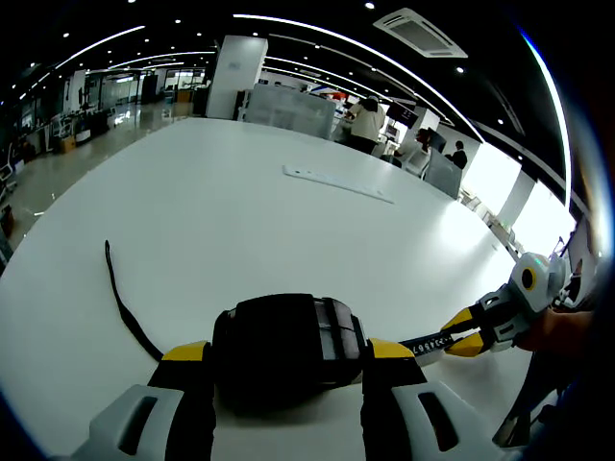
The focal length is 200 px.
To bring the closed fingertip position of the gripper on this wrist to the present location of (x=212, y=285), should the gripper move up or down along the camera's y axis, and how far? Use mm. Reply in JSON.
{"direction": "up", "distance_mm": 20}

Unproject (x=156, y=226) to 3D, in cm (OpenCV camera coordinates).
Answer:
(-16.7, -2.1, 20.1)

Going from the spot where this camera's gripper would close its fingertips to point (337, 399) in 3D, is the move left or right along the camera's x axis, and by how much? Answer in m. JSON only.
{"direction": "right", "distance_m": 0.029}

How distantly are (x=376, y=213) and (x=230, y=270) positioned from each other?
1.045 ft

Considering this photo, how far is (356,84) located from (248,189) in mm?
6911

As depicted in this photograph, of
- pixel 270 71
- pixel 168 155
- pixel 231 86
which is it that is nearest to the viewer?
pixel 168 155

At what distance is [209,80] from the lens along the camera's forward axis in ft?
11.960

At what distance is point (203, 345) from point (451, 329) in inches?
10.02

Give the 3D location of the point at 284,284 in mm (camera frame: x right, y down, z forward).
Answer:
(-11, 40, 199)

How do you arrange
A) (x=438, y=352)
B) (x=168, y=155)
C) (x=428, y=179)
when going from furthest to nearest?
(x=428, y=179) → (x=168, y=155) → (x=438, y=352)

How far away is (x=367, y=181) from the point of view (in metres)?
0.550

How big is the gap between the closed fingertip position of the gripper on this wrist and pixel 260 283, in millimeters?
87

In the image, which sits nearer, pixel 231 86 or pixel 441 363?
pixel 441 363

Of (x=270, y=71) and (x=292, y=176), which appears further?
(x=270, y=71)

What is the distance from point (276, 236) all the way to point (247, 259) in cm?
5.5

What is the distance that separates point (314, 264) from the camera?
0.763 ft

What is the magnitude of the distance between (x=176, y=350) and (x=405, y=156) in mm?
3690

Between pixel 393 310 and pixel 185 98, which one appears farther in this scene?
pixel 185 98

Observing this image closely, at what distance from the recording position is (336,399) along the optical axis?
124 millimetres

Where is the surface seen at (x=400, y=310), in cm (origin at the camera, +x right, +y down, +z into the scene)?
(12.4, 8.0, 21.2)

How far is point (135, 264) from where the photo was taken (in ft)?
0.513

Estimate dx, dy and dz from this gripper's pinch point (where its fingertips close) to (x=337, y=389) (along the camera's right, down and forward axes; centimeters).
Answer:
(3.0, 5.8, 1.5)

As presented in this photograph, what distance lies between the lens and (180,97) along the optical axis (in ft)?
12.383

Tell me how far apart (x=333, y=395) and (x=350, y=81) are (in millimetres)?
7103

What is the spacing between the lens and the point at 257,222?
10.24 inches

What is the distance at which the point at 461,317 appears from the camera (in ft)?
0.573

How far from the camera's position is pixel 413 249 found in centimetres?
33.5
